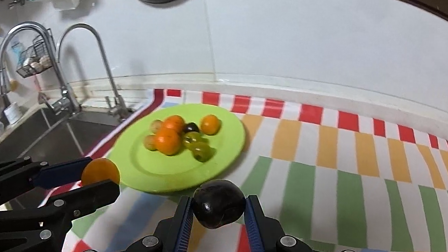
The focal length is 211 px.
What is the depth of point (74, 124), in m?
0.524
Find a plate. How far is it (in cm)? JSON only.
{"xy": [232, 146], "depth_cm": 30.1}
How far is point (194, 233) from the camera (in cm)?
21.4
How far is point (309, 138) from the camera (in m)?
0.319
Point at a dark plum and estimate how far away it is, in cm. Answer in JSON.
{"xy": [219, 208], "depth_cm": 10.8}
